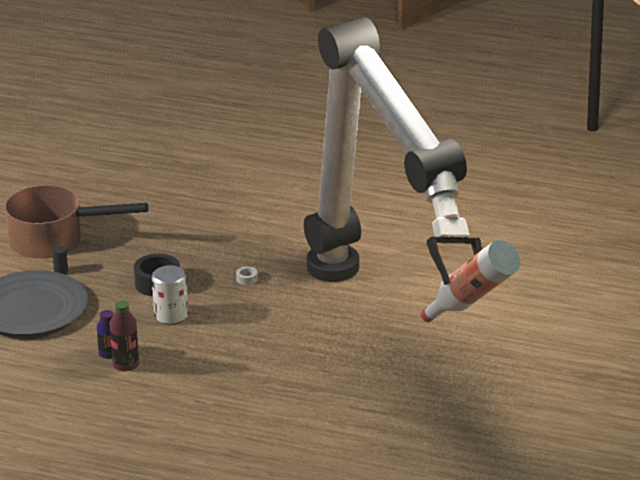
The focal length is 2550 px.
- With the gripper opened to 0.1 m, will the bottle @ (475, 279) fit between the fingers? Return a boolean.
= True
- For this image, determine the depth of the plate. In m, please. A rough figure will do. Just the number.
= 5.6
